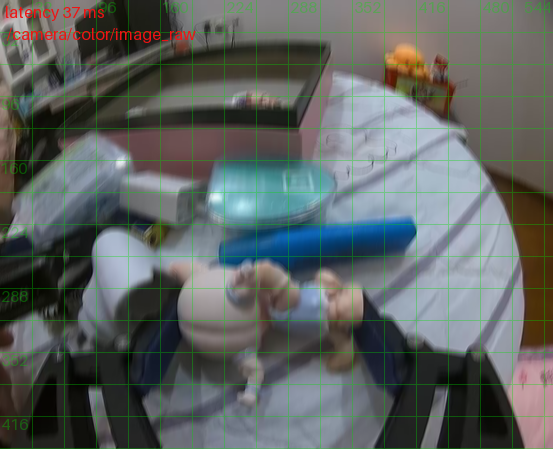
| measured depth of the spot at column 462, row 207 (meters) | 0.143 |
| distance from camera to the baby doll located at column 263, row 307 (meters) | 0.092 |
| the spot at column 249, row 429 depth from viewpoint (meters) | 0.077 |
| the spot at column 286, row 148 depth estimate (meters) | 0.140 |
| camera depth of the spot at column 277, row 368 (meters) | 0.095 |
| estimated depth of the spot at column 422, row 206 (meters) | 0.147 |
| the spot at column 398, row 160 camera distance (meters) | 0.178 |
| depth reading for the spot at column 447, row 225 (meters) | 0.135 |
